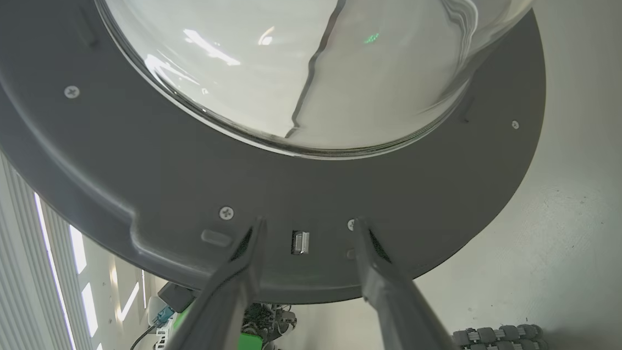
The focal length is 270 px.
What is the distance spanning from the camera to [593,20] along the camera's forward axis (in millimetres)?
444

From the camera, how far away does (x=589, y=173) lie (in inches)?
16.36

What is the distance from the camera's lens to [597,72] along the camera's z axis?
42.7 centimetres

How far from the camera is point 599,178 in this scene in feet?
1.31

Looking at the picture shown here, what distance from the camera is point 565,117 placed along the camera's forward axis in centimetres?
46.8

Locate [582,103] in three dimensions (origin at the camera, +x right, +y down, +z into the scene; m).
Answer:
(0.437, -0.116, 0.444)

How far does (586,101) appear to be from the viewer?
0.44m

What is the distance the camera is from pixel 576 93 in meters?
0.46

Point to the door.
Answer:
[114,148]

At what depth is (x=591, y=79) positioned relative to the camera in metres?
0.44
